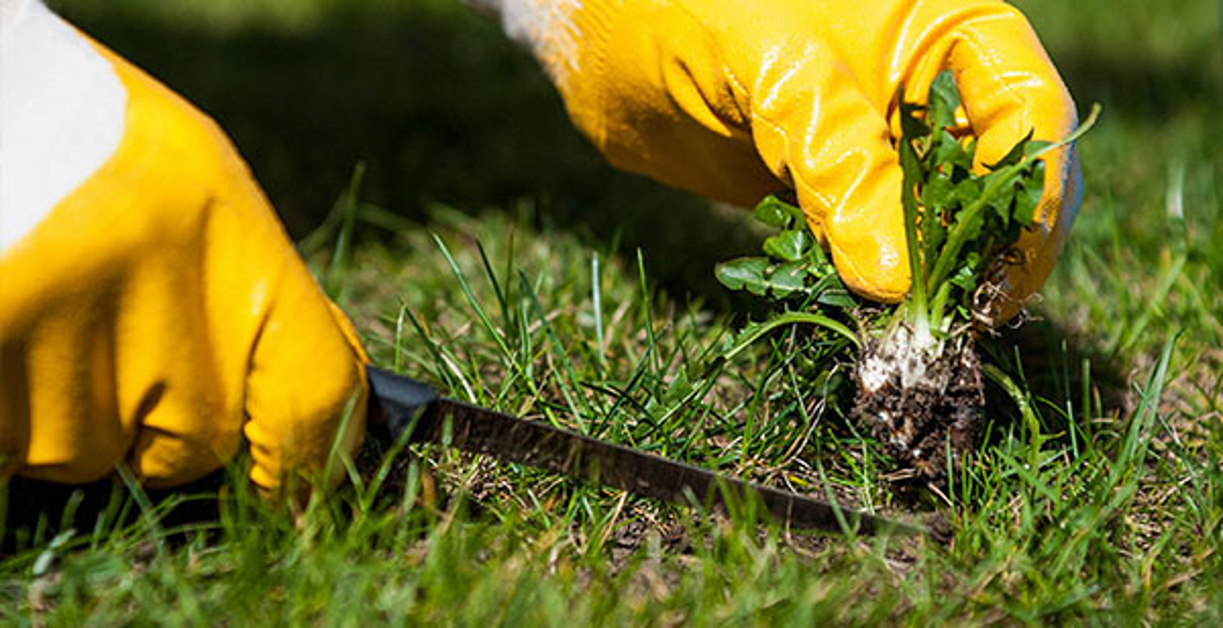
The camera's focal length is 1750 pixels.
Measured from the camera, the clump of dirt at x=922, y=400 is 463 millimeters away.
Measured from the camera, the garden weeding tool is 466 millimeters away.
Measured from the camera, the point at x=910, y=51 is 497 millimeters away.
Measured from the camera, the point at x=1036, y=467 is 474 millimeters away.
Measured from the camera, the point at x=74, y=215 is 409 millimeters away.
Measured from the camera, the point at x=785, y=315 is 480 millimeters away.
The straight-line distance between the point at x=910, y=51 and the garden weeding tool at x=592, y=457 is 148 millimeters.
